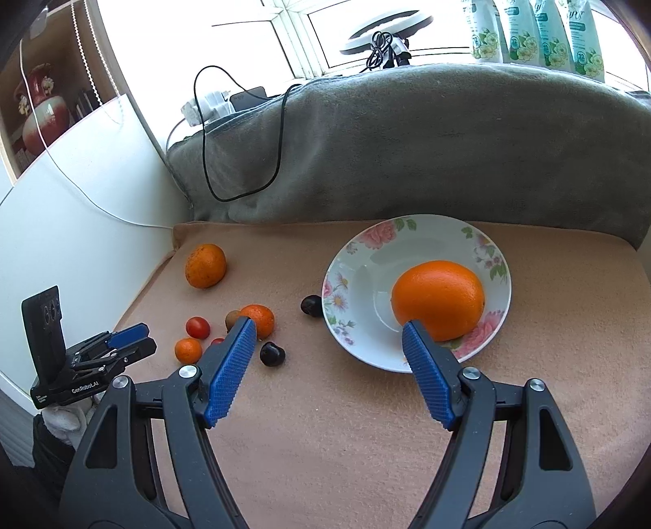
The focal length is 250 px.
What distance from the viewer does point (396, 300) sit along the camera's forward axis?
0.633ft

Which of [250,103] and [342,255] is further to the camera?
[250,103]

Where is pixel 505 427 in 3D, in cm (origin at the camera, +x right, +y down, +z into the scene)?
(13.3, 12.7, 11.7)

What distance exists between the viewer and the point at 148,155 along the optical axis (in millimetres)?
408

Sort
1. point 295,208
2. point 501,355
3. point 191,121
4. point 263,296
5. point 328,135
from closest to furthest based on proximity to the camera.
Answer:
point 501,355 < point 328,135 < point 263,296 < point 295,208 < point 191,121

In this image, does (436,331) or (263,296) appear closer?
(436,331)

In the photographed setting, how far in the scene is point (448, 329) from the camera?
163 mm

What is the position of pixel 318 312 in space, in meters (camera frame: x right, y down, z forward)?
(-0.008, 0.058, 0.258)

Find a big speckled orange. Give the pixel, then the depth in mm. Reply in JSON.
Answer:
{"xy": [206, 265], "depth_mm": 341}

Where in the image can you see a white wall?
(81, 228)

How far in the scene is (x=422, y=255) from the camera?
10.13 inches

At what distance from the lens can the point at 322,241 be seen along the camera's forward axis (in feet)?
1.13

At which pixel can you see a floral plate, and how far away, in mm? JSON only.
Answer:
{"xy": [362, 260], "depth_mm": 271}

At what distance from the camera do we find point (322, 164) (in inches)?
10.54

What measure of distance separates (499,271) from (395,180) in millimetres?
143

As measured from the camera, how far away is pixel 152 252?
0.45 metres

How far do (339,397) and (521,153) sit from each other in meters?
0.28

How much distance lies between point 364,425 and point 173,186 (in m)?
0.57

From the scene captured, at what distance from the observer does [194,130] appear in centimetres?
39.5

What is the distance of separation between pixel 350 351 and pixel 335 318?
0.133 feet
